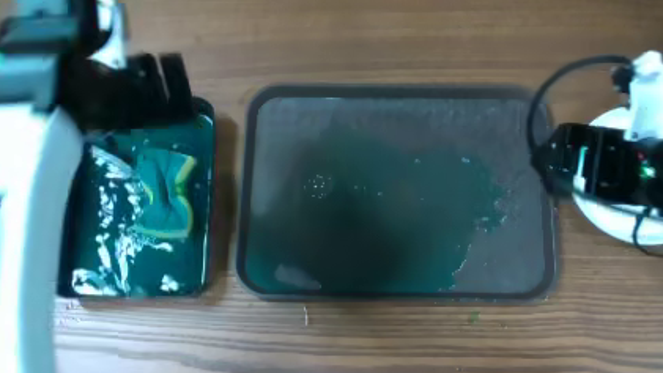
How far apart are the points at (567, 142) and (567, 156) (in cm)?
1.3
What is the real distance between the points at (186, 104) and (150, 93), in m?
0.036
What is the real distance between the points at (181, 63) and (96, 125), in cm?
11.3
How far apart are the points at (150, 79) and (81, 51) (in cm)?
15.9
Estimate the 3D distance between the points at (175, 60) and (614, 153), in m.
0.419
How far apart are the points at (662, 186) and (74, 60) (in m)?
0.468
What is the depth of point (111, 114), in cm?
61.6
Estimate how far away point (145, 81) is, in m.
0.668
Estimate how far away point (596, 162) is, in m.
0.630
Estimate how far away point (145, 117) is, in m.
0.669
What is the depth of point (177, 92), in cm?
68.9
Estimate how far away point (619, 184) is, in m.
0.639
